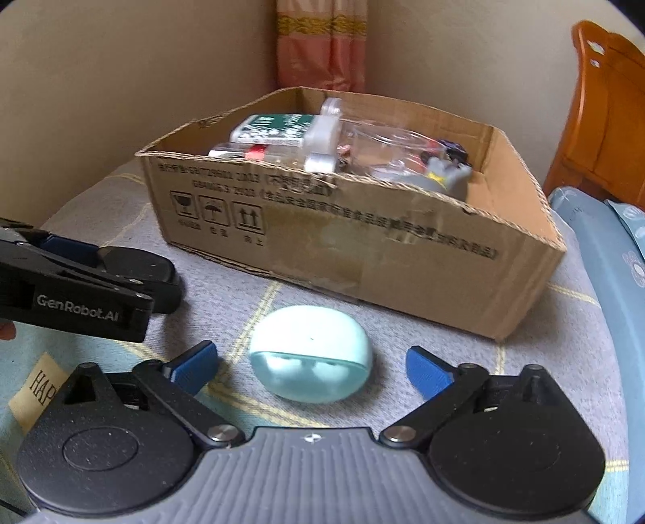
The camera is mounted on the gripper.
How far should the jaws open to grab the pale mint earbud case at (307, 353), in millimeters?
57 mm
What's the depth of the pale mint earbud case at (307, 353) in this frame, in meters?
0.130 m
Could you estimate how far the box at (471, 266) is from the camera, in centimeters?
12.6 cm
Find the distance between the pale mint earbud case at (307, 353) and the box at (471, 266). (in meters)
0.085 m
